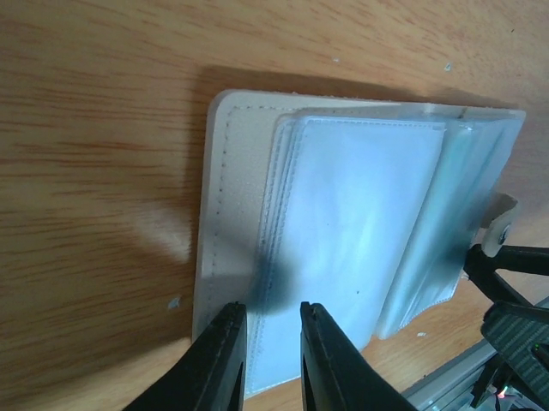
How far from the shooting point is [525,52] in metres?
0.139

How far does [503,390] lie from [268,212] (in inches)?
19.04

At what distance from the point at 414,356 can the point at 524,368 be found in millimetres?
105

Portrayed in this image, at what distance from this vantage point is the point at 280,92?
7.9cm

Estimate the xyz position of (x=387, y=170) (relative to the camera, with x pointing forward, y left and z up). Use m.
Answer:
(0.102, -0.035, 0.010)

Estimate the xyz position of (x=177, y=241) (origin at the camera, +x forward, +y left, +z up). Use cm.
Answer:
(8.0, 2.3, -0.9)

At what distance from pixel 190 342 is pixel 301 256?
4.0cm

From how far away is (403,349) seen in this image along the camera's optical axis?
0.664 ft

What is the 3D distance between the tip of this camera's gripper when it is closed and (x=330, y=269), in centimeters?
2.5

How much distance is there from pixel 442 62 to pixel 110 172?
0.349 ft

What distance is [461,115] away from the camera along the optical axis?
0.122 meters

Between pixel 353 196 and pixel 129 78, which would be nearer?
pixel 129 78

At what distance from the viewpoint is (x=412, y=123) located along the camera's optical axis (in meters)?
0.099

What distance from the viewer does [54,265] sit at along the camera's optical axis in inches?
2.59

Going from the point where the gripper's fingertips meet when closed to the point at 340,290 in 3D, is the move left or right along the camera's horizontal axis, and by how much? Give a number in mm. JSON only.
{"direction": "right", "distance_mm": 23}

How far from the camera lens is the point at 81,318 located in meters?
0.074

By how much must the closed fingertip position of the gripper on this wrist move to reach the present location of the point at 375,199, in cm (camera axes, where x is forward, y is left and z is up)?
(0.9, -3.2, 3.5)

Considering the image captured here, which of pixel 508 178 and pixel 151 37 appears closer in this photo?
pixel 151 37

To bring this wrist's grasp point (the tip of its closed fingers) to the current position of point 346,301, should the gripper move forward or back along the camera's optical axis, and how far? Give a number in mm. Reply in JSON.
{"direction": "forward", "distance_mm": 26}

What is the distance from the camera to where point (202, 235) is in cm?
7.9

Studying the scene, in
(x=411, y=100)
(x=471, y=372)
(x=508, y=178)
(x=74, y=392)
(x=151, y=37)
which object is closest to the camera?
(x=151, y=37)

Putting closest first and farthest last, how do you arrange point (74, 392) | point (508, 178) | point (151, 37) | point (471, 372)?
1. point (151, 37)
2. point (74, 392)
3. point (508, 178)
4. point (471, 372)

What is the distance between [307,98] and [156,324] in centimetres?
6.8

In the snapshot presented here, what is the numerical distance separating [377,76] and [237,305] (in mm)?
75

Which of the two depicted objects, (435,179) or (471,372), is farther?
(471,372)

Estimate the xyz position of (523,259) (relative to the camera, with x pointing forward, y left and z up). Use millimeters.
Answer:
(157, -119, -27)

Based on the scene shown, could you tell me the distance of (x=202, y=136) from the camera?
0.238 ft
